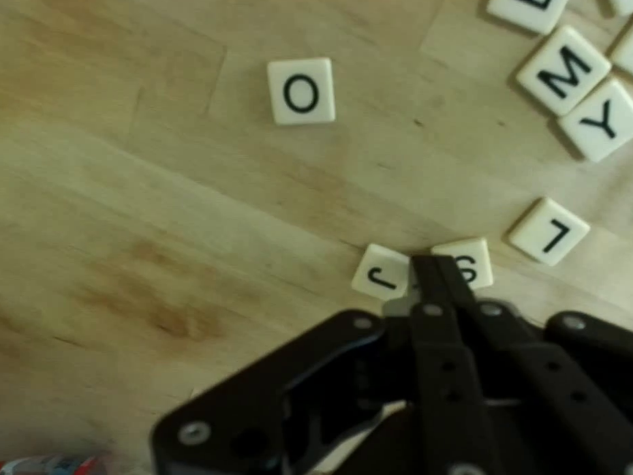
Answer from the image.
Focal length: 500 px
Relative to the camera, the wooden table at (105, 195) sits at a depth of 18 cm.
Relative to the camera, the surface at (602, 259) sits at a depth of 17 cm.
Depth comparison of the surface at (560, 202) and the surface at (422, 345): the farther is the surface at (560, 202).
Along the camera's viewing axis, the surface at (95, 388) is 23 cm out.
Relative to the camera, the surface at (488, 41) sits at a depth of 14 cm.
